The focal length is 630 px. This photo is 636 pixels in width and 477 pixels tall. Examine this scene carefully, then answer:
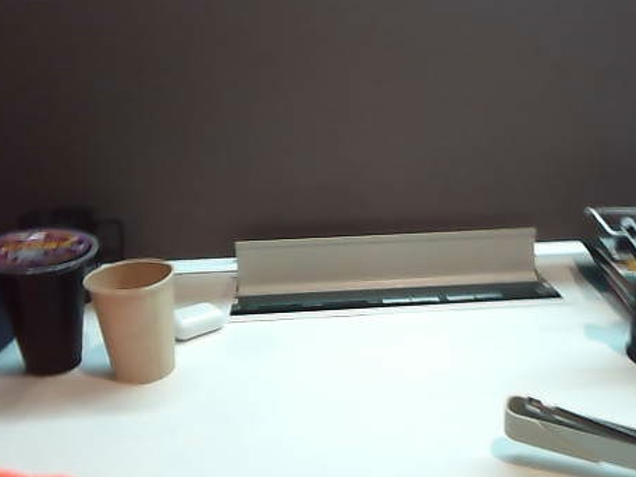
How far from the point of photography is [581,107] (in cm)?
76.0

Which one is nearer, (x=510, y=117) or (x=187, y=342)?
(x=187, y=342)

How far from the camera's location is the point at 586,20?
726 millimetres

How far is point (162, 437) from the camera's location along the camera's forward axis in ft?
1.609

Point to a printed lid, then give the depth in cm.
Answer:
(38, 249), 57.0 cm

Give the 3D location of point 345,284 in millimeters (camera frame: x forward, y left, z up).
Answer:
(769, -34, -56)

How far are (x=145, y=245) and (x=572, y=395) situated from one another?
0.531m

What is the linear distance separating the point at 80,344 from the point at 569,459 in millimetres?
435

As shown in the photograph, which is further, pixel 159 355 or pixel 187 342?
pixel 187 342

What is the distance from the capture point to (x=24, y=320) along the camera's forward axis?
22.07 inches

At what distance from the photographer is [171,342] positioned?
1.896 feet

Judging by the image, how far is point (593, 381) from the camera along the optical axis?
0.530 metres

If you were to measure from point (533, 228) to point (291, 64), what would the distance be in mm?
354

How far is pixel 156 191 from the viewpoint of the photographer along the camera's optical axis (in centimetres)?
78.1

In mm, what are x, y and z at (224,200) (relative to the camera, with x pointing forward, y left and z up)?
(788, 113, 46)

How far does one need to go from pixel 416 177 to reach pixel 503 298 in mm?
187

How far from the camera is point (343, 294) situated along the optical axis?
74.2cm

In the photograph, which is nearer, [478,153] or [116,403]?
[116,403]
